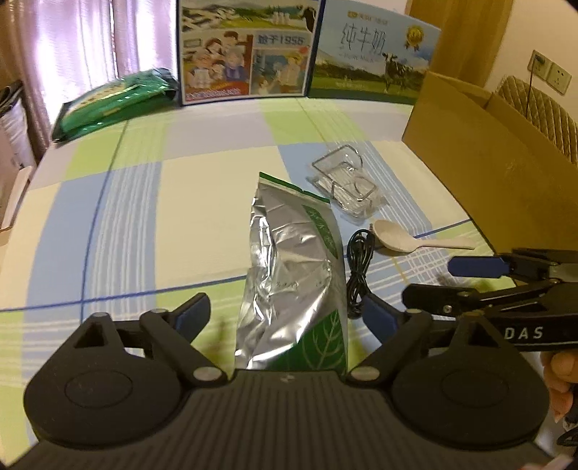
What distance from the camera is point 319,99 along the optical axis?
450 millimetres

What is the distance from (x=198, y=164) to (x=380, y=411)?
0.990 ft

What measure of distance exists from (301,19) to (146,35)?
1.011m

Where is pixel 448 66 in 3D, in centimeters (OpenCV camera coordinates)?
(49.9, -51.1, 60.4)

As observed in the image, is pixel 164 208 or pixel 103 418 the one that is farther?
pixel 164 208

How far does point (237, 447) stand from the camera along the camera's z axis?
0.038 meters

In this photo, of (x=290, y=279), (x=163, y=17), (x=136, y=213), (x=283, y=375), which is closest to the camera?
(x=283, y=375)

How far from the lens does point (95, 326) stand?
73mm

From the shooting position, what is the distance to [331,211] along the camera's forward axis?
25.5cm

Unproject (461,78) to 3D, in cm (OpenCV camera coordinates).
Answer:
(58.2, -51.4, 65.3)

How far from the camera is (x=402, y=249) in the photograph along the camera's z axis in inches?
9.60

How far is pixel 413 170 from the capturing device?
1.140 feet

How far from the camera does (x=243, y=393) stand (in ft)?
0.174

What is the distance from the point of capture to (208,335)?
0.180 m

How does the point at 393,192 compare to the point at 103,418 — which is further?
the point at 393,192

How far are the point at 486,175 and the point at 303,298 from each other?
27.8cm

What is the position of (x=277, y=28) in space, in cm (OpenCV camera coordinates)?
(-1.6, -31.0, 32.6)

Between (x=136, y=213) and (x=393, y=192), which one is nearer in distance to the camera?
(x=136, y=213)

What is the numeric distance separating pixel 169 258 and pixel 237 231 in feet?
0.217

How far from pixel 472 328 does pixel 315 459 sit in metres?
0.074

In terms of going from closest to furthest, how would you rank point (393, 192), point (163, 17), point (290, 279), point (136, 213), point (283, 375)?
point (283, 375), point (290, 279), point (136, 213), point (393, 192), point (163, 17)

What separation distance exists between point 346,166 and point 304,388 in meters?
0.254

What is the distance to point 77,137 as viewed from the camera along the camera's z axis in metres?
0.306
